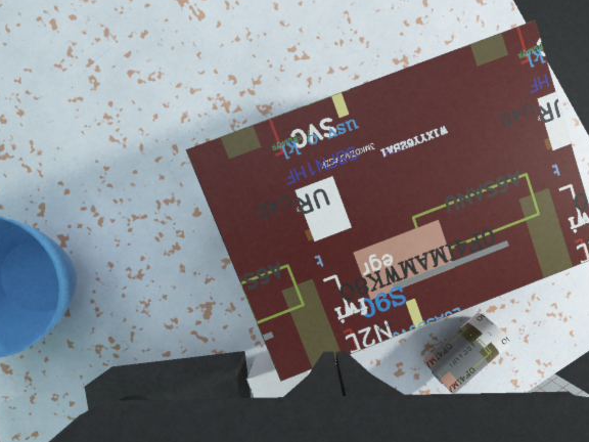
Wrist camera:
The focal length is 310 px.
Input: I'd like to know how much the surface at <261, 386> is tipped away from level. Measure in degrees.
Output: 0
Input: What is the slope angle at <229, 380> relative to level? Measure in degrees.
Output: 0
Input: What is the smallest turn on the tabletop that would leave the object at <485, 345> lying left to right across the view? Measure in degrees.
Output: 42
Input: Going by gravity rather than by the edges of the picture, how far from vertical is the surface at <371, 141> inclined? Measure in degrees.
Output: 90
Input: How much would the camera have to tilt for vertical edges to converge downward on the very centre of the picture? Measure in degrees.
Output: 3
